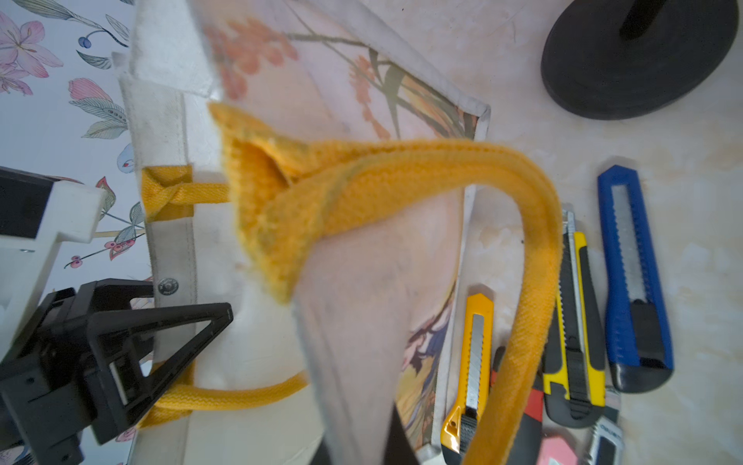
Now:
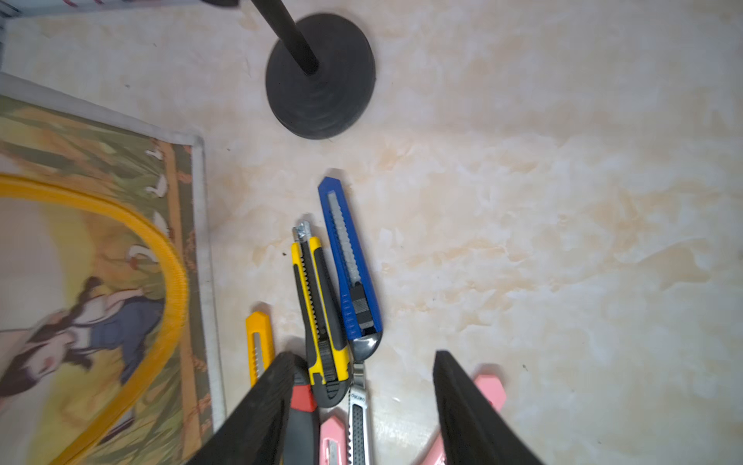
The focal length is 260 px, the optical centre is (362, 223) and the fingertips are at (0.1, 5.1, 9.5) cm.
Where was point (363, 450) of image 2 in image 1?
out of view
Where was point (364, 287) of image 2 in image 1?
[657, 310]
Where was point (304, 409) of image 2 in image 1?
[533, 415]
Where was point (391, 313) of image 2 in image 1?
[682, 351]
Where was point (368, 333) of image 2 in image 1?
[648, 364]
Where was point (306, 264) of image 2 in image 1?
[562, 261]
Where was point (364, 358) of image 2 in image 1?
[626, 391]
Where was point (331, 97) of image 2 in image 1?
[660, 67]
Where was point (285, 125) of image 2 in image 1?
[555, 99]
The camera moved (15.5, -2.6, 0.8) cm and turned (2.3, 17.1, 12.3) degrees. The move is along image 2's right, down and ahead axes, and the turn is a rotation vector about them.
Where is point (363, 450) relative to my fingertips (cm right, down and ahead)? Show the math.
In image 1: out of view, so can't triangulate
Depth by eye: about 23.2 cm
Right of the camera: about 0.1 cm
Down from the camera: about 19.0 cm
Offset = (right, down, depth) - fingertips = (0.1, 19.0, 23.2) - (0.1, 5.1, 9.5) = (0.0, 13.9, 13.7) cm
Between the fingers? no
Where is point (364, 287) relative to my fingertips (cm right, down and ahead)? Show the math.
In image 1: (657, 310)
Lens distortion: small
Corrected for the turn = (657, 310) rotated by (-2.3, -17.1, -12.3) degrees = (532, 257)
Parallax in x = 532 - 364 = 168 px
Pixels from centre = 532 - 362 = 170 px
Depth = (focal length * move right - pixels from centre * move ahead) / parallax = (260 * 15.5 - 170 * 0.8) / 168 = (4030 - 136) / 168 = 3894 / 168 = 23.2 cm
Right of the camera: about 0.2 cm
Down from the camera: about 5.4 cm
Offset = (right, down, depth) - fingertips = (0.2, 5.4, 23.2) - (0.1, 5.1, 9.5) = (0.1, 0.3, 13.7) cm
Between the fingers? no
